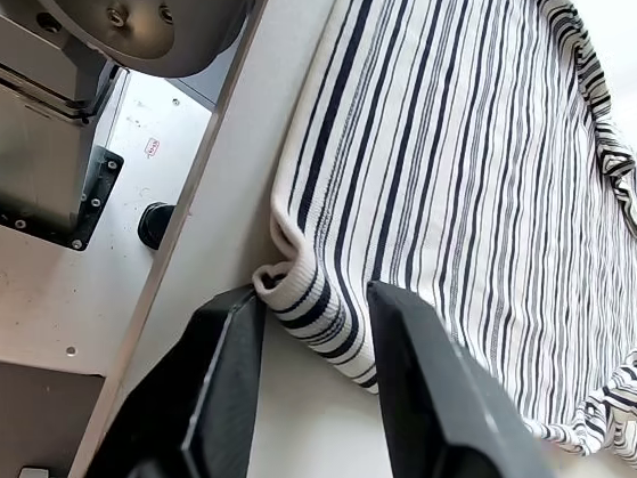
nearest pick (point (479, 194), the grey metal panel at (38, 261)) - point (479, 194)
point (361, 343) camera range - 103 millimeters
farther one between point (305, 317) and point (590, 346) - point (590, 346)
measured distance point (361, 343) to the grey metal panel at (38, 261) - 710 millimeters
